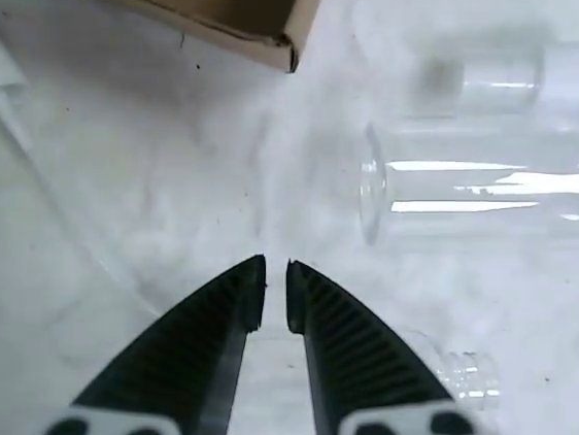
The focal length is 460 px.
Input: The surface at (213,362) or the surface at (483,149): which one is farther away from the camera?
Options: the surface at (213,362) | the surface at (483,149)
Output: the surface at (483,149)
Input: What's the z-distance of the surface at (543,137) from the camera?
Options: 16.5 centimeters | 8.9 centimeters
Output: 16.5 centimeters
Input: Is the surface at (359,170) less than 36 centimeters from the camera?
Options: No | Yes
Output: Yes
Input: Range to the surface at (483,313)?
Options: 17.3 centimeters | 12.0 centimeters | 24.9 centimeters
Output: 17.3 centimeters
Input: What's the range from the camera to the surface at (184,116)?
Options: 63.0 centimeters | 8.8 centimeters | 16.9 centimeters | 32.6 centimeters
Output: 16.9 centimeters
